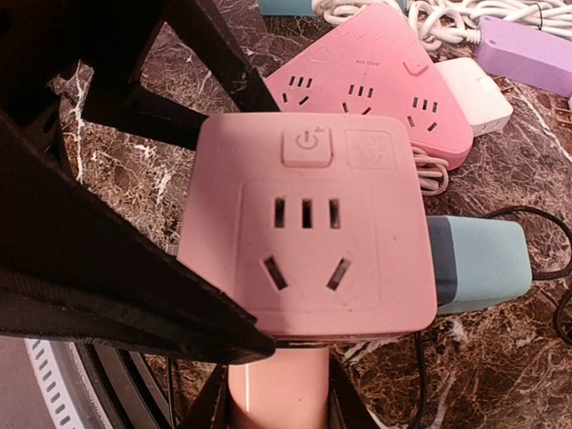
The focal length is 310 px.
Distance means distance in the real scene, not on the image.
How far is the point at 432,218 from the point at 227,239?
0.186 ft

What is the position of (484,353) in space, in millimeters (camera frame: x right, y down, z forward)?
(114, 79, 142)

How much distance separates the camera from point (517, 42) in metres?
0.180

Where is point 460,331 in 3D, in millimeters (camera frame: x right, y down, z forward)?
(100, 66, 151)

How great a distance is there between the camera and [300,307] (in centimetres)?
6.2

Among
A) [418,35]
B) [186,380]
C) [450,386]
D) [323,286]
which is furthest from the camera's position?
[418,35]

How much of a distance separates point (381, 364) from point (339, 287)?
122 millimetres

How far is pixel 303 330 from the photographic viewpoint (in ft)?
0.198

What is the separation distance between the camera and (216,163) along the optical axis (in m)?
0.075

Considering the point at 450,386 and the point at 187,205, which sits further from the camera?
the point at 450,386

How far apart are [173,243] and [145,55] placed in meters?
0.150

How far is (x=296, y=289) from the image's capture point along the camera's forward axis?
6.3 centimetres

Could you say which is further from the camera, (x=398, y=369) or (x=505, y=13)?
(x=505, y=13)

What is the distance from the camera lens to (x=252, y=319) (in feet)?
0.195

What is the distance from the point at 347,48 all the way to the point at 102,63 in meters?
0.164

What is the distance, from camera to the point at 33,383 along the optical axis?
0.189 metres

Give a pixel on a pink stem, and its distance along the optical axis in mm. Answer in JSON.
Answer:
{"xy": [277, 379], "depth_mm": 67}

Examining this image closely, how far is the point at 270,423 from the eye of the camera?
0.211ft
